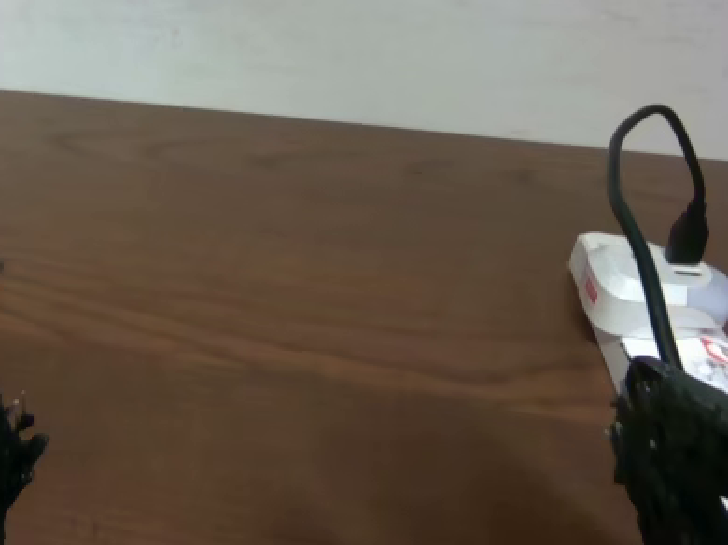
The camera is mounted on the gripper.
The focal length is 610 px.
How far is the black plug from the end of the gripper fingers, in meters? 0.321 meters.
